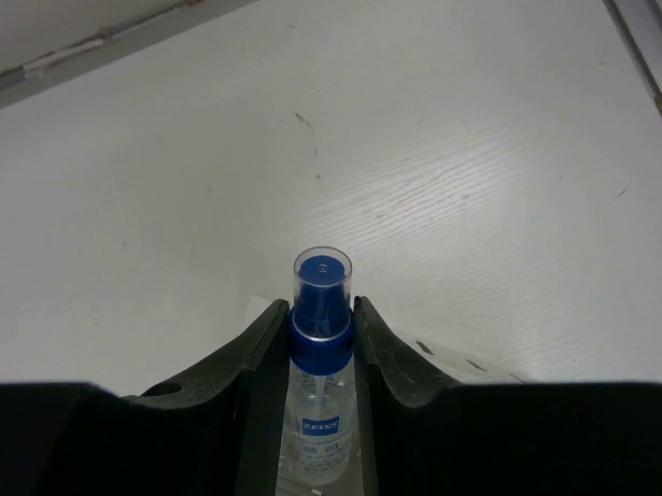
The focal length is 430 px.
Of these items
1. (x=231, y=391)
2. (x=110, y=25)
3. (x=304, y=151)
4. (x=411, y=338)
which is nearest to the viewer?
(x=231, y=391)

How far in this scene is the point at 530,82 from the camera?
33.1 centimetres

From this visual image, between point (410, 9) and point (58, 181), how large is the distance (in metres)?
0.335

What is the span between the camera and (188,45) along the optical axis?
0.372 m

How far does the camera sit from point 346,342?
0.139 metres

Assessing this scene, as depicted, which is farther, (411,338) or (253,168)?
(253,168)

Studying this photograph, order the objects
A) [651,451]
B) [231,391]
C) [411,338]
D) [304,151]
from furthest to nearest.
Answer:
[304,151] > [411,338] > [231,391] > [651,451]

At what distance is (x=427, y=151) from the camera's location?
0.334 m

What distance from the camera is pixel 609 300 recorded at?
30.5cm

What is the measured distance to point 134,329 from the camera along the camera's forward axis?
347 mm

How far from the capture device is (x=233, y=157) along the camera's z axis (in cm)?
35.4

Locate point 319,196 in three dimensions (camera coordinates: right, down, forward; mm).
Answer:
(-9, -41, 340)

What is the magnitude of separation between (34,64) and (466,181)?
0.401m

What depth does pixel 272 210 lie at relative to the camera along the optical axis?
0.344 metres

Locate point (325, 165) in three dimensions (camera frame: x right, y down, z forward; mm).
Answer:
(-4, -66, 343)

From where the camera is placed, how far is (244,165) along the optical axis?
35.2cm

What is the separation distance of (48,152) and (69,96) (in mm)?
53

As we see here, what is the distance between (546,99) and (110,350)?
0.402 m

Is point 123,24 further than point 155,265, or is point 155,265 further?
point 123,24

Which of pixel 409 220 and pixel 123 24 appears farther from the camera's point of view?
pixel 123 24

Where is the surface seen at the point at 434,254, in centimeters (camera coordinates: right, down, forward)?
(7.9, 0.5, 32.4)

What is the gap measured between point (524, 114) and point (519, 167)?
0.140 ft

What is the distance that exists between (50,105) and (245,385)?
41.5 cm
